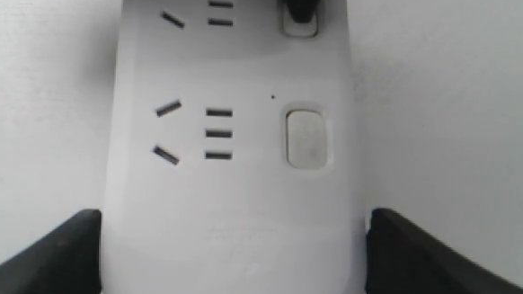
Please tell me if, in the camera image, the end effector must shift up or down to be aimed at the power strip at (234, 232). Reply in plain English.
That's a move up.
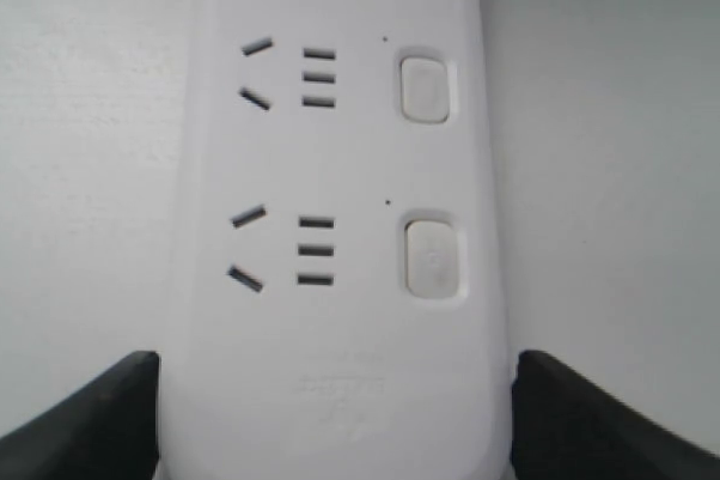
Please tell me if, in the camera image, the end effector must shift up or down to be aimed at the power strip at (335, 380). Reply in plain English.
That's a move up.
